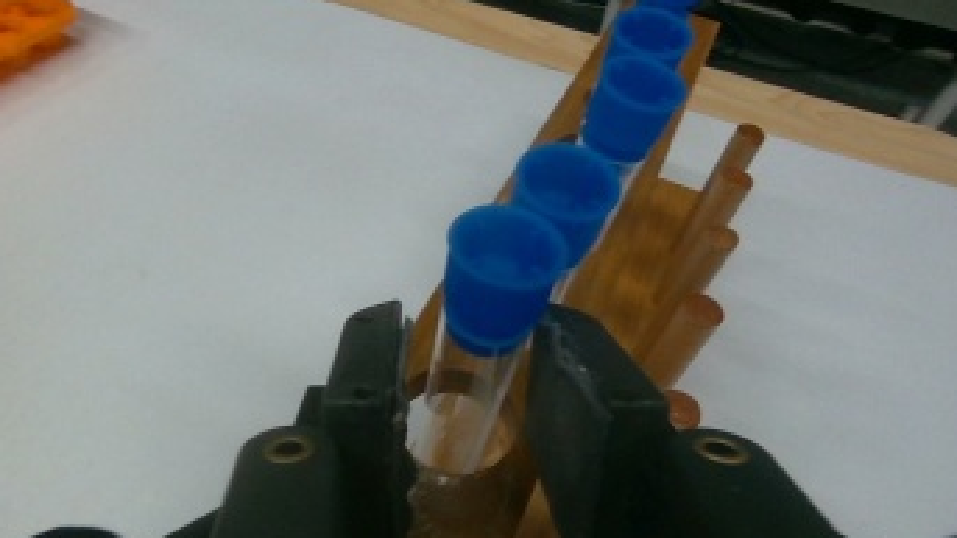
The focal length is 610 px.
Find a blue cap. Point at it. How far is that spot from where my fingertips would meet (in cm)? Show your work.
Where the fingertips would meet: at (453, 357), depth ≈ 11.2 cm
Blue cap: at (509, 252), depth ≈ 7.5 cm
Forward = object depth - fingertip depth = 7.5 - 11.2 = -3.7 cm
Right of the fingertips ≈ 0.4 cm
Down from the fingertips ≈ -1.5 cm
Straight-line distance = sqrt(forward^2 + right^2 + down^2) = sqrt((-3.7)^2 + 0.4^2 + (-1.5)^2) = 4.0 cm
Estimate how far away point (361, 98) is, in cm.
32.9
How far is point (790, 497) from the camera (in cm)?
6.1
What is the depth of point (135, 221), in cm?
26.4
